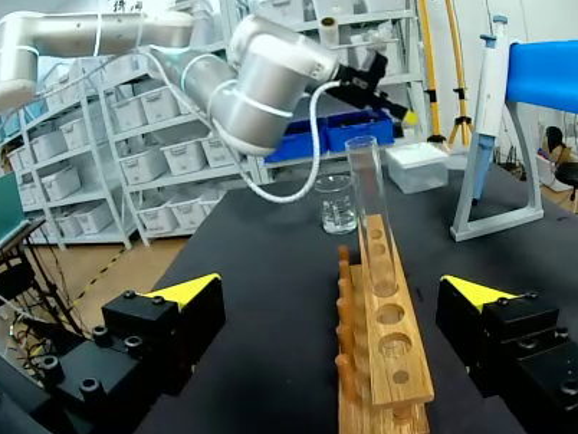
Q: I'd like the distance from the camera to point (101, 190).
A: Estimated at 2.41 m.
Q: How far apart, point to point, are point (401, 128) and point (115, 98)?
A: Looks like 2.47 m.
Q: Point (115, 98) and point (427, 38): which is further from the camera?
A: Point (115, 98) is more distant.
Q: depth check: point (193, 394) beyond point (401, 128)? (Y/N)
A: N
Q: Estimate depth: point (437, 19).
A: About 1.78 m from the camera.
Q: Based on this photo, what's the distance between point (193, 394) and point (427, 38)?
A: Just about 1.88 m.
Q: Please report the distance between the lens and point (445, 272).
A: 0.34 m from the camera.
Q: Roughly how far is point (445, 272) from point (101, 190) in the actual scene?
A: It's about 2.85 m.
